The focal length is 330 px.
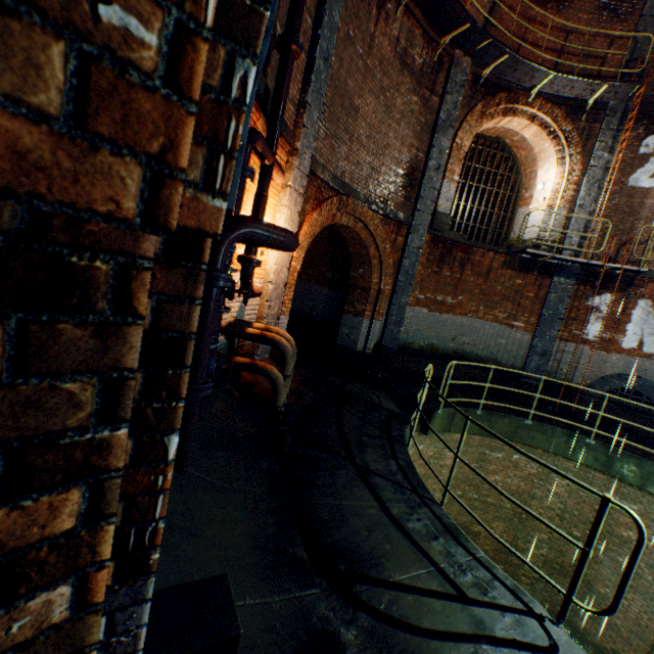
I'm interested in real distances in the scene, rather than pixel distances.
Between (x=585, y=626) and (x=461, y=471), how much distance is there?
4.80 metres

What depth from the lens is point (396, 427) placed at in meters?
6.24

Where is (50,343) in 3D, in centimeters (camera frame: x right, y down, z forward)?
(-39, 2, 46)

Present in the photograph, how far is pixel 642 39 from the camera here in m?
9.89

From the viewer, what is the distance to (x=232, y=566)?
249 centimetres

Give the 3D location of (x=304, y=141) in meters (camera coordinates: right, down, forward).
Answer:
(-0.45, -3.60, 6.36)

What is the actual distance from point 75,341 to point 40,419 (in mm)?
122

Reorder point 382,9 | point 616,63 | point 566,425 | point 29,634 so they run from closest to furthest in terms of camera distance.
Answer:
point 29,634 → point 382,9 → point 566,425 → point 616,63

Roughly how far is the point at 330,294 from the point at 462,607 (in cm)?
1033

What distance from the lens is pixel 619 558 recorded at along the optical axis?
8141 millimetres

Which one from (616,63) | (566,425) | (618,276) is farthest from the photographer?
(616,63)

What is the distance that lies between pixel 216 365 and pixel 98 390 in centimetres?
323

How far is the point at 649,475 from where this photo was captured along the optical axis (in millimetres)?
7660

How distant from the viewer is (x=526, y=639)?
2678mm

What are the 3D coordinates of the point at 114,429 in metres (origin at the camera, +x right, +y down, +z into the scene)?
(-0.36, 0.18, 0.56)

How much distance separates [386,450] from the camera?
17.3ft

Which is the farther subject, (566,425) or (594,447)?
(566,425)

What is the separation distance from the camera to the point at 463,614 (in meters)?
2.73

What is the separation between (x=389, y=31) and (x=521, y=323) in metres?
9.78

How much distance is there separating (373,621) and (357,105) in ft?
31.5

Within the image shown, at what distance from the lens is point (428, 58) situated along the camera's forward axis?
948 cm

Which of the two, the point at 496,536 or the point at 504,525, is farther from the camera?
the point at 504,525
